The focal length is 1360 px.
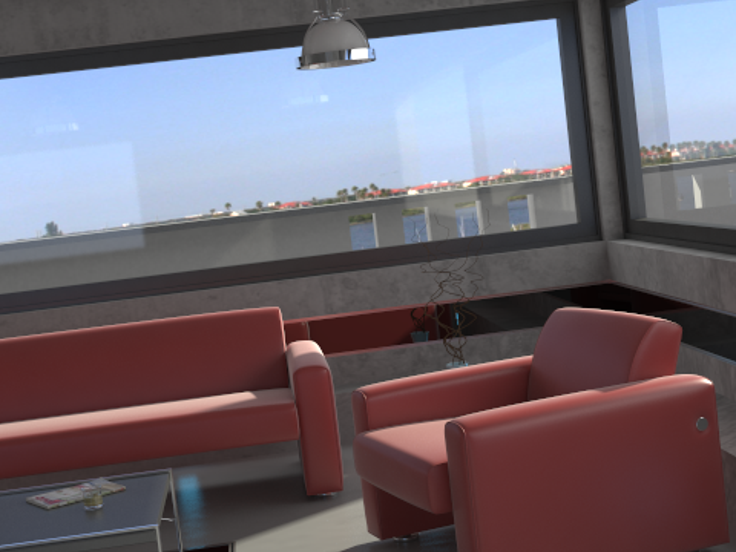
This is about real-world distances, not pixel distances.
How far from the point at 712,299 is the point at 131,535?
3.14 m

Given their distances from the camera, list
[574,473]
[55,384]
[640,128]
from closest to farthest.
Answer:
1. [574,473]
2. [55,384]
3. [640,128]

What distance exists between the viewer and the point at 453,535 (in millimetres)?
5714

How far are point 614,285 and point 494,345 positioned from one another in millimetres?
805

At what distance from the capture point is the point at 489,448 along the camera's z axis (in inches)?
184

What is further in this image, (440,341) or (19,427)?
(440,341)

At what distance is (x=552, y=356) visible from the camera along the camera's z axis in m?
5.63

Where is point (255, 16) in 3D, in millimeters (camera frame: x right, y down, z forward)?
(-661, -1525, 7977)

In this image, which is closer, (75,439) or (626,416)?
(626,416)

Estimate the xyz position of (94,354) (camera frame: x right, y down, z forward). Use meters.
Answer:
(-1.45, 0.42, 7.20)

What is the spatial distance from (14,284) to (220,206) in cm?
131

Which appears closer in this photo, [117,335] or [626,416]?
[626,416]

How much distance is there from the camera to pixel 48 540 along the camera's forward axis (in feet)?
15.3

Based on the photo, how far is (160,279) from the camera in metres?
8.12

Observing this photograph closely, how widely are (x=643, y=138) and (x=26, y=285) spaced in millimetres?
3737

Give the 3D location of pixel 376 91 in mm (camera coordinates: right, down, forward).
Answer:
(51, -1117, 8221)

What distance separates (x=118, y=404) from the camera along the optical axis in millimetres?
7159

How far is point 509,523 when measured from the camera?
15.4 feet

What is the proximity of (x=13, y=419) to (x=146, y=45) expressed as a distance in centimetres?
236

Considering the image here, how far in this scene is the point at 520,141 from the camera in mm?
8330

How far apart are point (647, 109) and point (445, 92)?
49.3 inches

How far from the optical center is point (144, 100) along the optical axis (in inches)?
319

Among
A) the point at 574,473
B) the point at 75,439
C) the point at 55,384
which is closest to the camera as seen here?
the point at 574,473
